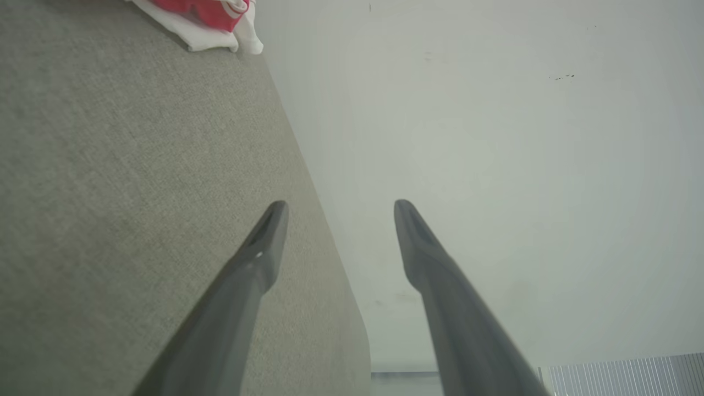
Say whether pixel (127, 316) is located less than 29 centimeters from the camera that shot this.
Answer: yes
Hey, which is nearer the camera, pixel (159, 325) or pixel (610, 174)?
Answer: pixel (159, 325)
How far into the scene is pixel (195, 178), counting from the camera?
Answer: 20.1 centimeters
